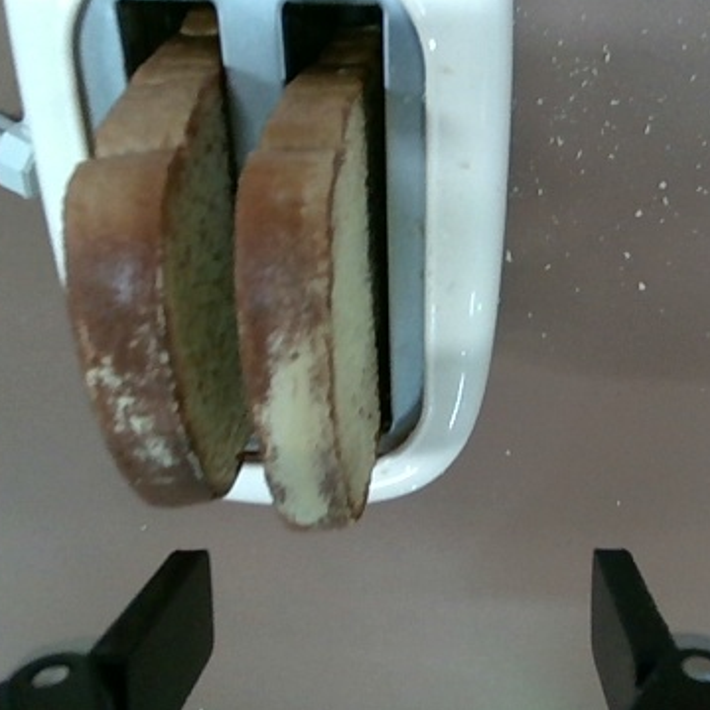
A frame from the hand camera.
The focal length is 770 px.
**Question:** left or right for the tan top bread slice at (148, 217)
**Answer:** left

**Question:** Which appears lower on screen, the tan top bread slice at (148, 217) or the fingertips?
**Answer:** the fingertips

